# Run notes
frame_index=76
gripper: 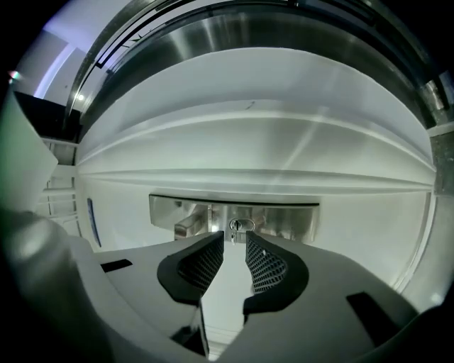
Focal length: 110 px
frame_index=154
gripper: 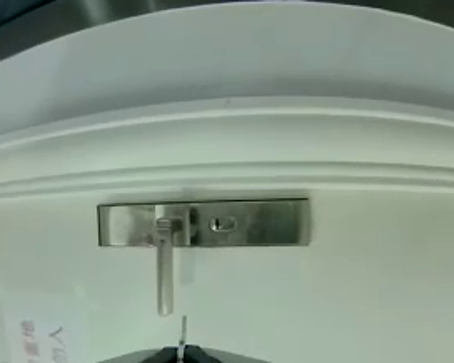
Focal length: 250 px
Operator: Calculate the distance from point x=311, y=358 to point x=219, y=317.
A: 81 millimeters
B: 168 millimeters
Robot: B
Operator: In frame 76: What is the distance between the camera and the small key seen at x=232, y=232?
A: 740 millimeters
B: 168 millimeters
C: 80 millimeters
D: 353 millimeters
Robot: B
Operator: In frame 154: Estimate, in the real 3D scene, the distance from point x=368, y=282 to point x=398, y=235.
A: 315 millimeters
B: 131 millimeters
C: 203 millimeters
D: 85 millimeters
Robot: D
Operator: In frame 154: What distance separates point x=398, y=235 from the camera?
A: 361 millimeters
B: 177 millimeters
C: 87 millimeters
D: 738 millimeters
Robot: A
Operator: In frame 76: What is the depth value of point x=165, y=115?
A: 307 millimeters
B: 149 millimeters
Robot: B
